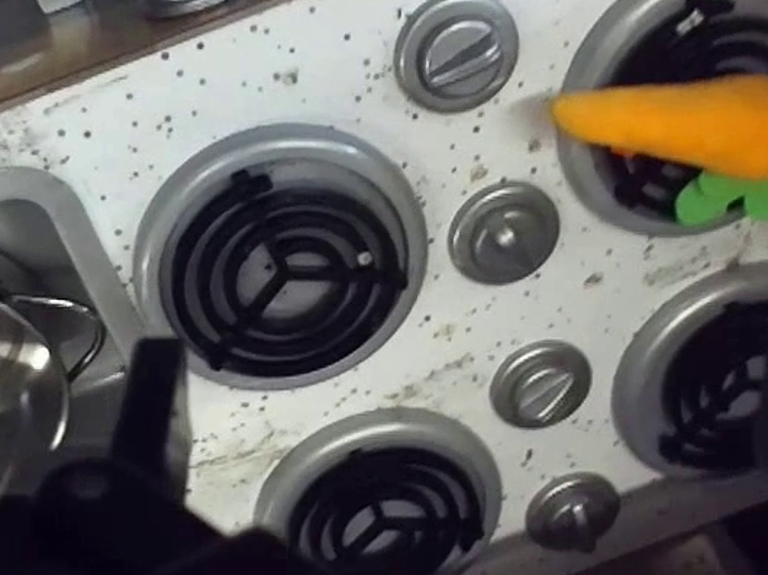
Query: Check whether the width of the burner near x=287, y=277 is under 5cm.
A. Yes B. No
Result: B
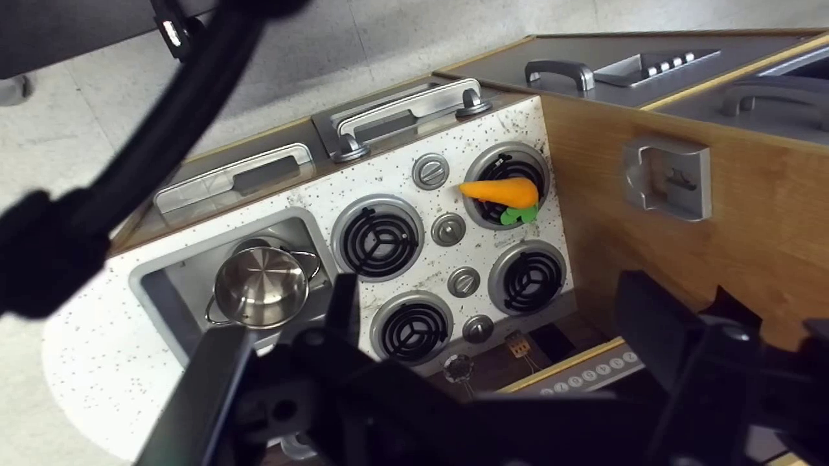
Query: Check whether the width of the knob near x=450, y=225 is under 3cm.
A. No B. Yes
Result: A
